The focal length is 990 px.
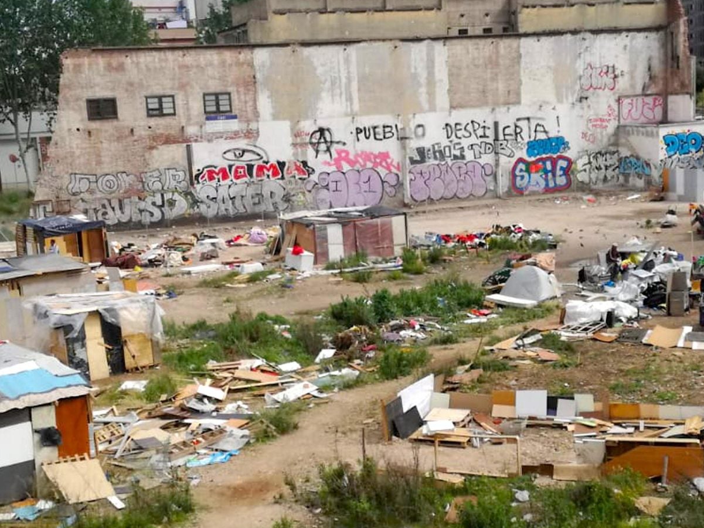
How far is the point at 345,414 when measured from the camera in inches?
642

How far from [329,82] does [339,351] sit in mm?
23910

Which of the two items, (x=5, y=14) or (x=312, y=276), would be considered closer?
(x=312, y=276)

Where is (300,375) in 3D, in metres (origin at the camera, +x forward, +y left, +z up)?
(18.78, 0.95, -2.10)

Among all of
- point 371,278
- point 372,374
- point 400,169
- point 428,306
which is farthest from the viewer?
point 400,169

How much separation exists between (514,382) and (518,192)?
96.4 feet

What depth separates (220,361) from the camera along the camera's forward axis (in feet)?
64.2

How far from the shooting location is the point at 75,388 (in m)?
13.4

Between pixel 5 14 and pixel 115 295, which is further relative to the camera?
pixel 5 14

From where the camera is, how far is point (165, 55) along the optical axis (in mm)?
39597

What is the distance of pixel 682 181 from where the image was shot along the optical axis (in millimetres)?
39860

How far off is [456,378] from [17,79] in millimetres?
45397

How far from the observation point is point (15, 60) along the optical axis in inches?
2160

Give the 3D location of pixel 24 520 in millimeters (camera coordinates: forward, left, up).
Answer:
(12525, 3981, -3129)

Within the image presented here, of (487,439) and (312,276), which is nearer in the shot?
(487,439)

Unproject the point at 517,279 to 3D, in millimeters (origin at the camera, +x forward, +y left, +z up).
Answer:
(23414, -3955, -361)

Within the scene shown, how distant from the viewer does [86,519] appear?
39.1 feet

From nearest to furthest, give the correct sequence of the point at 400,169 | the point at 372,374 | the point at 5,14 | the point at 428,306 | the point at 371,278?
1. the point at 372,374
2. the point at 428,306
3. the point at 371,278
4. the point at 400,169
5. the point at 5,14

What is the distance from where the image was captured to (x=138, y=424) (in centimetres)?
1620

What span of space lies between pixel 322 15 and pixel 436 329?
2720 centimetres

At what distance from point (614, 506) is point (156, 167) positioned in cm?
3143

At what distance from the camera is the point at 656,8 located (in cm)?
4633

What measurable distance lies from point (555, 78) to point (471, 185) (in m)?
6.35
